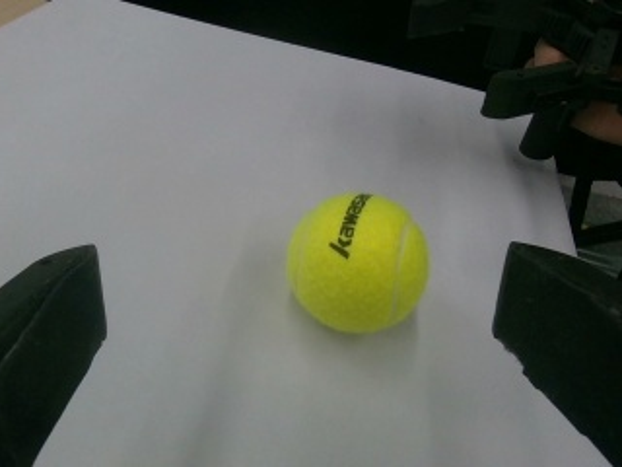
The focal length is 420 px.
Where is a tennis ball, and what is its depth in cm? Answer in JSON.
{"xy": [358, 248], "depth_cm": 17.5}
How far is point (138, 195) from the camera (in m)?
0.26
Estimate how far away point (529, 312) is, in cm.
8.2
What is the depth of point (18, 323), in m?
0.06
